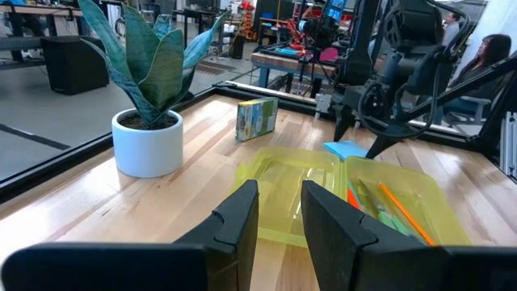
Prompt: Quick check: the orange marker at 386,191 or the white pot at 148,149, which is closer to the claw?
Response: white pot

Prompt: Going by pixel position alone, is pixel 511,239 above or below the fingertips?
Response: below

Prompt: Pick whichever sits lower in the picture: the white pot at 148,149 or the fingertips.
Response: the fingertips

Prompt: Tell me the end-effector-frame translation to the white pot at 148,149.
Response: left 16.0 cm, then down 6.5 cm, then forward 22.8 cm

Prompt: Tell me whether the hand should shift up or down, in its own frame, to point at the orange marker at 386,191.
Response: down

